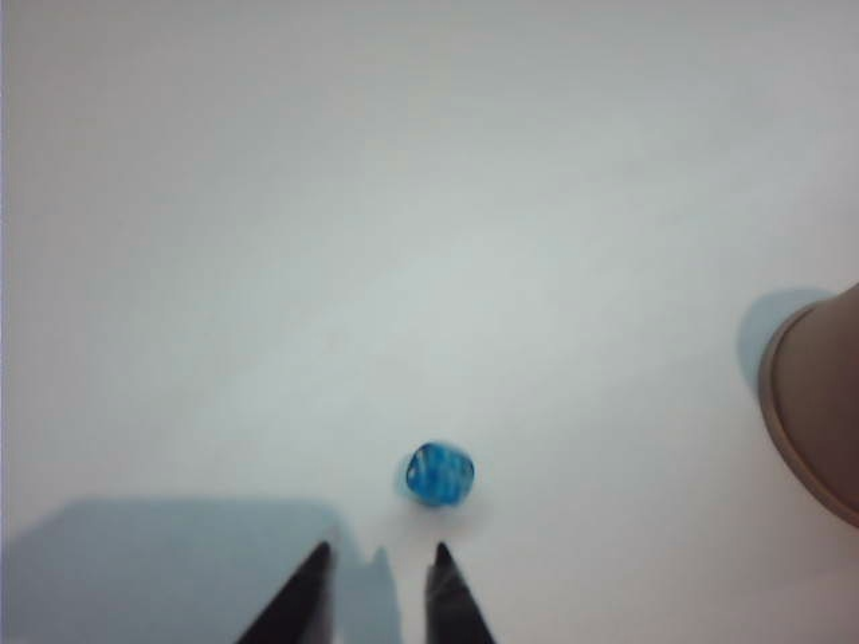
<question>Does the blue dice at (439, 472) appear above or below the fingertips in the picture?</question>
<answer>Above.</answer>
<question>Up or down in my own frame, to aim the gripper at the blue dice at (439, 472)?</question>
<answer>Down.</answer>
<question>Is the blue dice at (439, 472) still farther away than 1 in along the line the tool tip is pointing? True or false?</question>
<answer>True.</answer>
